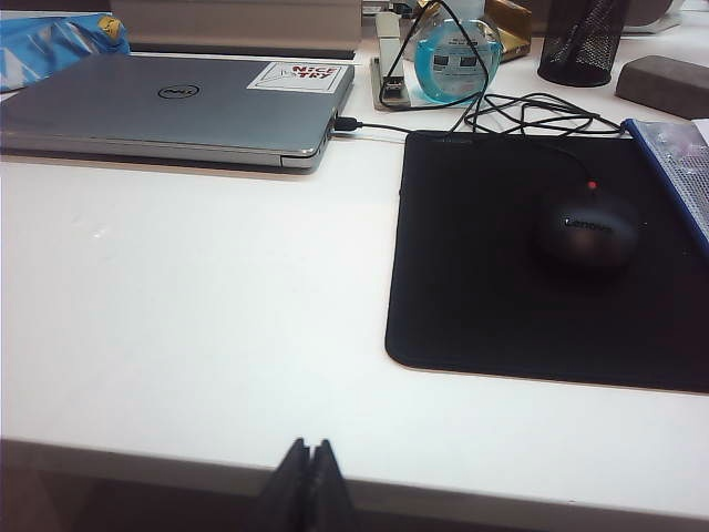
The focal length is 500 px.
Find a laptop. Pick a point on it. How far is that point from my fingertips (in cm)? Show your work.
Where the fingertips would meet: pixel (313, 460), depth ≈ 9.6 cm
Laptop: pixel (239, 111), depth ≈ 46.5 cm
Forward = object depth - fingertip depth = 46.5 - 9.6 = 36.9 cm
Right of the fingertips ≈ -10.3 cm
Down from the fingertips ≈ -17.8 cm
Distance = sqrt(forward^2 + right^2 + down^2) = sqrt(36.9^2 + (-10.3)^2 + (-17.8)^2) = 42.2 cm
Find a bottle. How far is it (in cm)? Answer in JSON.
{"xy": [449, 71], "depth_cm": 51.2}
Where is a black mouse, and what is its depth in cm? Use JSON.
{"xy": [587, 227], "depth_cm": 29.5}
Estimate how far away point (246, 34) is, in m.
0.738
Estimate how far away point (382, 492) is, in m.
0.211
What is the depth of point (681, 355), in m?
0.257
